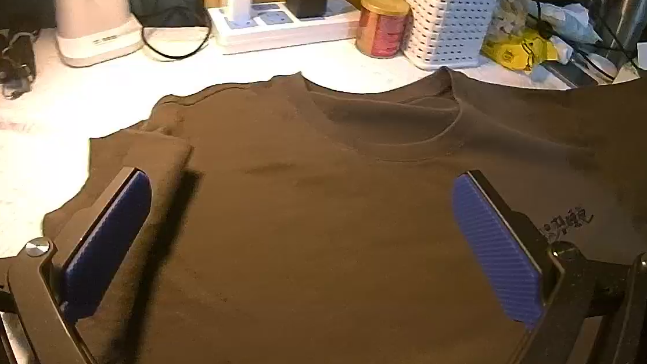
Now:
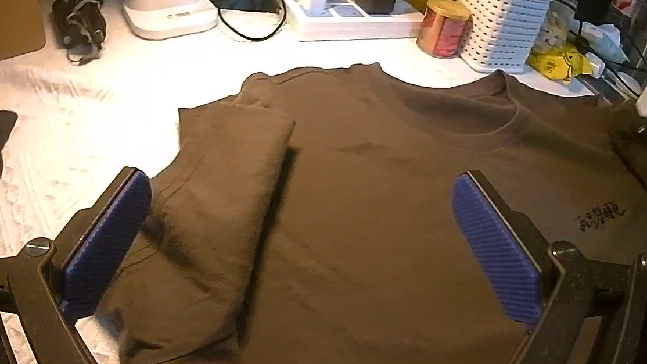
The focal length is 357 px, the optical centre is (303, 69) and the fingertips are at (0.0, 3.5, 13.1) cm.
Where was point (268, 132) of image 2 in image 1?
[163, 160]
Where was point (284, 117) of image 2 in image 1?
[181, 143]
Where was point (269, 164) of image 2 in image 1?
[159, 194]
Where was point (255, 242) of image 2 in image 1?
[138, 274]
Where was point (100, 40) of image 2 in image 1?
[27, 74]
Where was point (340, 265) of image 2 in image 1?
[231, 297]
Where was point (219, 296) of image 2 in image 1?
[102, 324]
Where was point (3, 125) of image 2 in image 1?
out of view
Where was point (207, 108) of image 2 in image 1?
[113, 137]
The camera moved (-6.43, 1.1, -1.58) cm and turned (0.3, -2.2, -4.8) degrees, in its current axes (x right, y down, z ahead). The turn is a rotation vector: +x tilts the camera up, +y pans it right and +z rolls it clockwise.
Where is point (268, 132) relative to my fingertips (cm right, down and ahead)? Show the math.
Match in image 1: (163, 160)
Lens distortion: too large to triangulate
Depth by eye ≈ 23.5 cm
Right of the camera = (x − centre x) × depth ÷ focal length = (268 − 303) × 23.5 ÷ 357 = -2.3 cm
Down from the camera = (y − centre y) × depth ÷ focal length = (132 − 69) × 23.5 ÷ 357 = 4.1 cm
Offset = (right, down, depth) − fingertips = (-2.3, 4.1, 23.5) − (0.0, 3.5, 13.1) = (-2.3, 0.6, 10.4) cm
If I closed now, would that point be between the fingertips? no
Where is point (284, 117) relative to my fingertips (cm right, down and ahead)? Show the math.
Match in image 1: (181, 143)
Lens distortion: too large to triangulate
Depth by eye ≈ 25.0 cm
Right of the camera = (x − centre x) × depth ÷ focal length = (284 − 303) × 25.0 ÷ 357 = -1.3 cm
Down from the camera = (y − centre y) × depth ÷ focal length = (117 − 69) × 25.0 ÷ 357 = 3.4 cm
Offset = (right, down, depth) − fingertips = (-1.3, 3.4, 25.0) − (0.0, 3.5, 13.1) = (-1.3, -0.1, 11.9) cm
If I closed now, would that point be between the fingertips? no
